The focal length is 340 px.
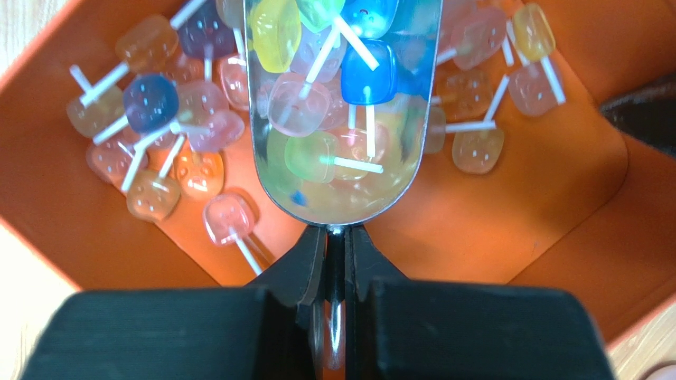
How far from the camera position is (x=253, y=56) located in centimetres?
10.4

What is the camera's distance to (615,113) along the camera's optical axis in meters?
0.14

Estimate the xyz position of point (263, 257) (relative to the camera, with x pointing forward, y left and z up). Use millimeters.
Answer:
(177, 37, -36)

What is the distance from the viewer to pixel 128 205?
0.519 ft

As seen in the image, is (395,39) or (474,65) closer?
(395,39)

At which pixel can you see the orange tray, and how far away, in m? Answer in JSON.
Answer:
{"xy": [555, 237], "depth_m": 0.169}

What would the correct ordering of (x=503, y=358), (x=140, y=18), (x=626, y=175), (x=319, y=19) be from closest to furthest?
(x=503, y=358) → (x=319, y=19) → (x=140, y=18) → (x=626, y=175)

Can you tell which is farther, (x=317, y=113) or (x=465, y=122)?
(x=465, y=122)

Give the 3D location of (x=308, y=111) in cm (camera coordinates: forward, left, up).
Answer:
(10.8, 0.8, 2.5)

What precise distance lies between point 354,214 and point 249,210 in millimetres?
72

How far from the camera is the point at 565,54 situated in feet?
0.49

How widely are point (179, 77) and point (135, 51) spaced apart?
1.8cm

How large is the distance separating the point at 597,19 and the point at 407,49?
81mm

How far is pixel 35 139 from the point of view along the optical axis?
0.13 m

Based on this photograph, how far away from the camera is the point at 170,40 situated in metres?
0.14

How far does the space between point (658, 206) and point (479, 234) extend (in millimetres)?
71

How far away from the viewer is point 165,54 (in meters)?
0.14

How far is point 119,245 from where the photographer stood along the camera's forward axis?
0.467ft
